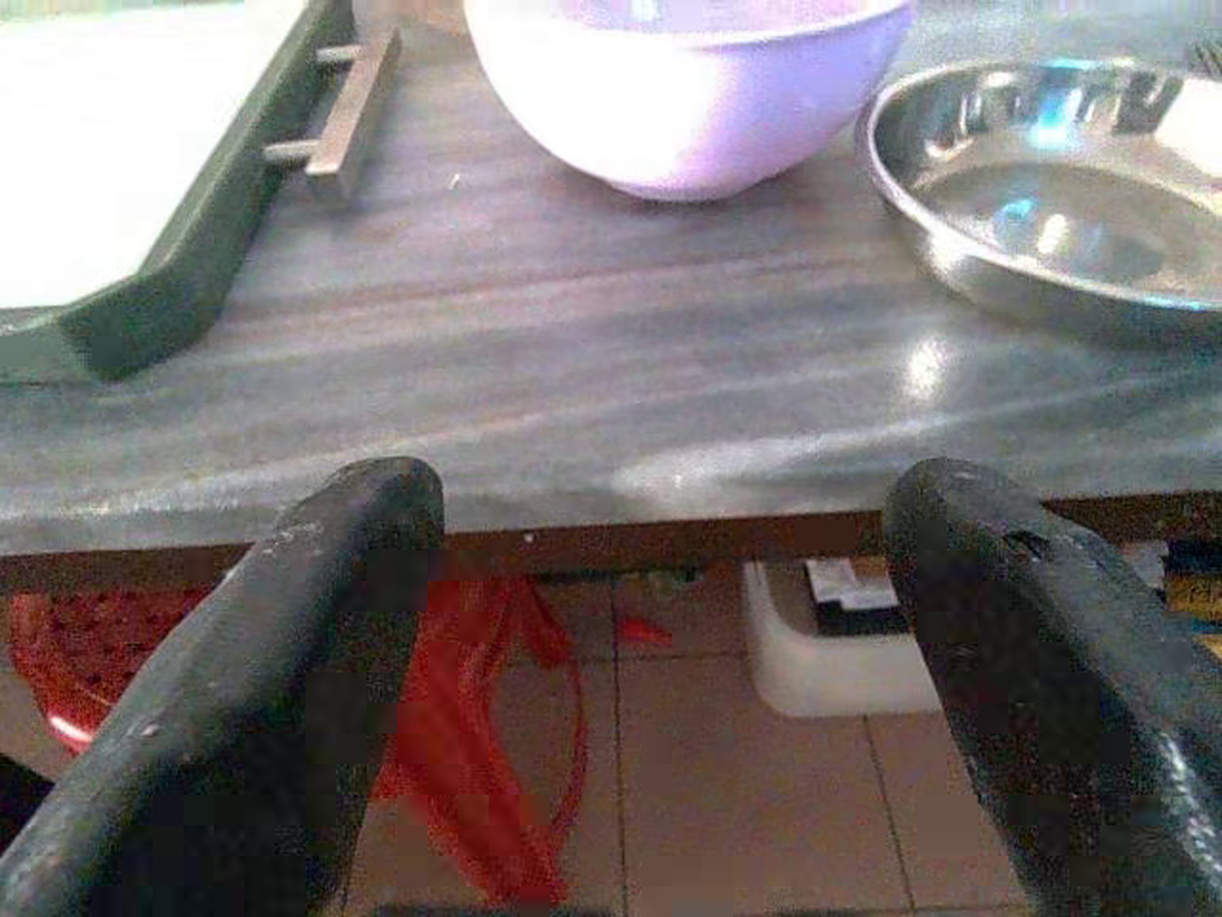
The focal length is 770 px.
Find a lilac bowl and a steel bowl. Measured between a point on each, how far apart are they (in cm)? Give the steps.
Lilac bowl: pixel (686, 85), depth ≈ 19.3 cm
Steel bowl: pixel (1053, 193), depth ≈ 23.9 cm
Gap across the image ≈ 12.0 cm
Depth gap = 23.9 - 19.3 = 4.6 cm
Total distance = √(gap across the image² + depth gap²) = √(12.0² + 4.6²) = 12.9 cm
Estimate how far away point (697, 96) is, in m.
0.196
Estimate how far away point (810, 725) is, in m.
0.852
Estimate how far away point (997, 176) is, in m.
0.244
